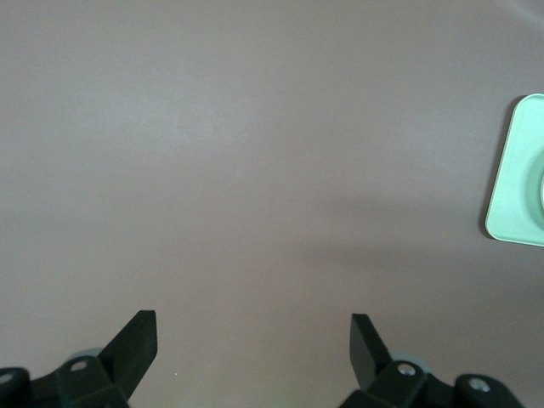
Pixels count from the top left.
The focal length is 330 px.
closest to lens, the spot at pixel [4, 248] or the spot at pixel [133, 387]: The spot at pixel [133, 387].
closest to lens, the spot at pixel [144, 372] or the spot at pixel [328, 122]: The spot at pixel [144, 372].
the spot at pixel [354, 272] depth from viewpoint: 63.5 cm.
